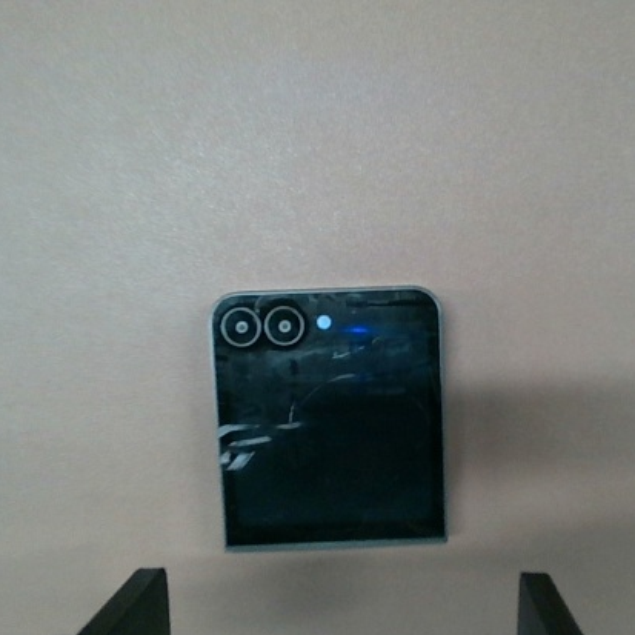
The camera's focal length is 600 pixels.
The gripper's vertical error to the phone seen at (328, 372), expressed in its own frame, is 56 mm up.
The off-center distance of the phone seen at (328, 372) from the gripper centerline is 8 mm to the left.
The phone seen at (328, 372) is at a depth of 190 mm.
